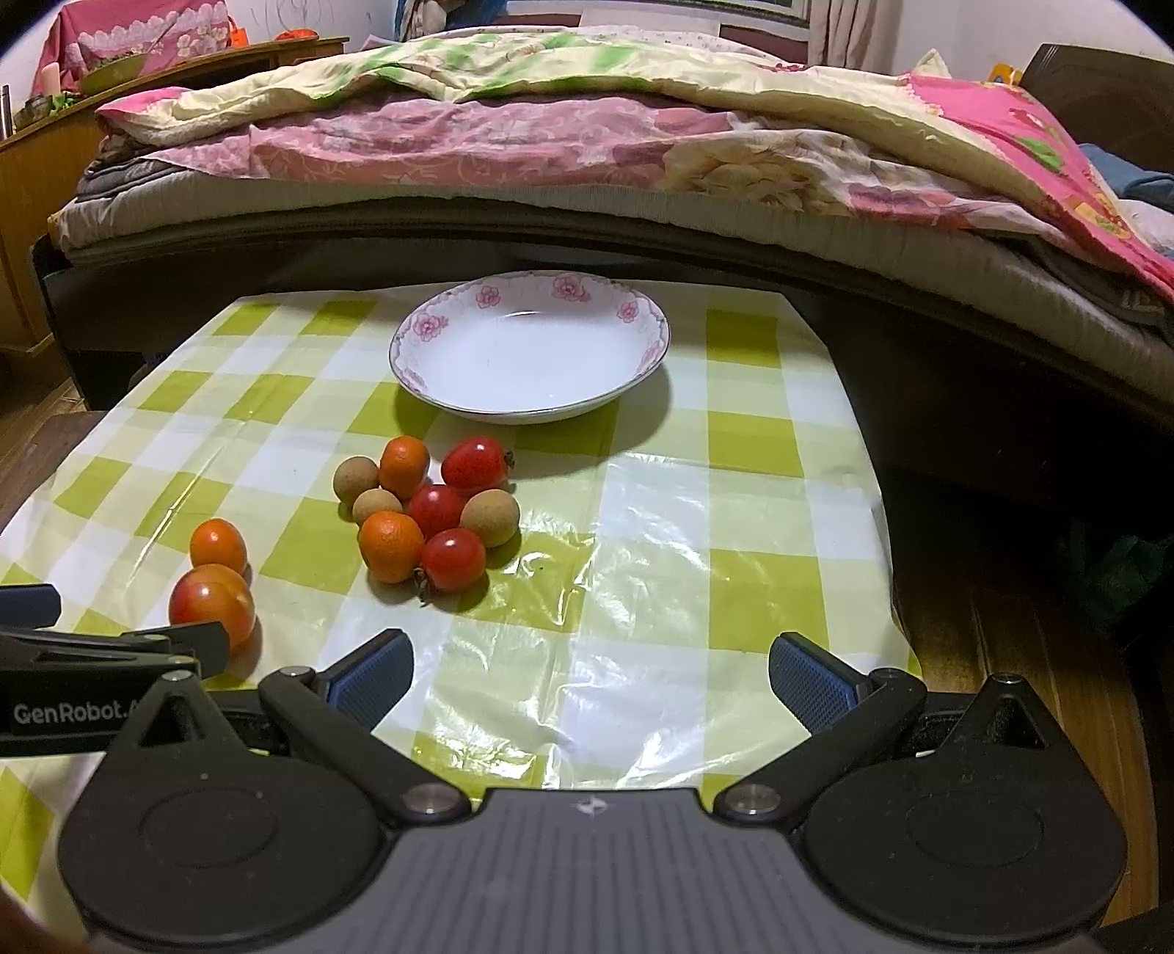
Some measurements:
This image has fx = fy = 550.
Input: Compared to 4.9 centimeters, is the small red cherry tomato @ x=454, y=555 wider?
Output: no
